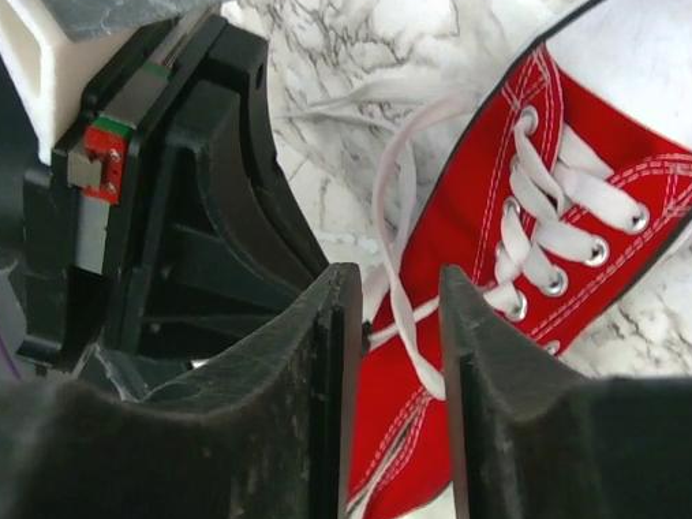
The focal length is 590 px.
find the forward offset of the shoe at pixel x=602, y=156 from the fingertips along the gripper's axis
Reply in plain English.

The axial distance from the jaws to the shoe is 0.051m.

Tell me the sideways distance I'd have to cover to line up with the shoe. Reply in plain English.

The off-center distance of the shoe from the gripper centerline is 0.064m right.

